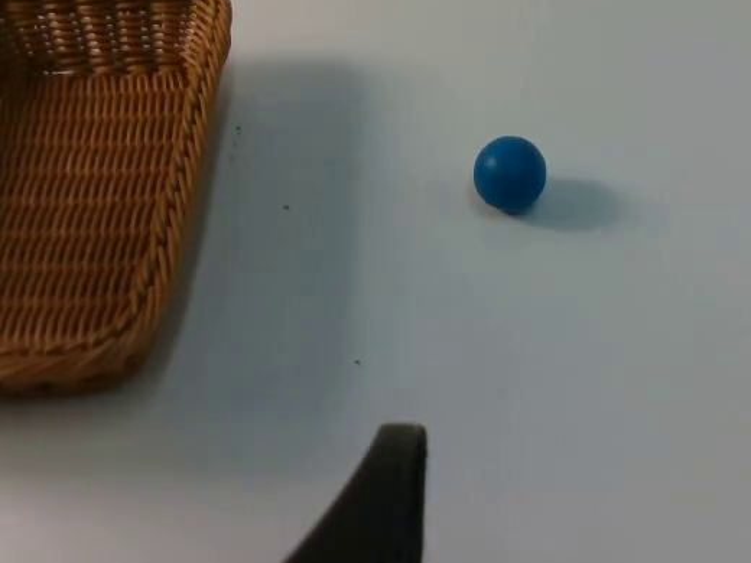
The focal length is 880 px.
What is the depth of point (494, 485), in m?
0.407
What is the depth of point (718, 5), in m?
0.653
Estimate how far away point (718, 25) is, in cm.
63.7
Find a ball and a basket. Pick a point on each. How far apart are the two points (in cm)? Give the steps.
Ball: at (510, 173), depth: about 49.3 cm
Basket: at (101, 169), depth: about 52.7 cm
Difference across the image: about 24.1 cm
Depth difference = 52.7 - 49.3 = 3.4 cm
Total distance = sqrt(difference across the image^2 + depth difference^2) = sqrt(24.1^2 + 3.4^2) = 24.3 cm
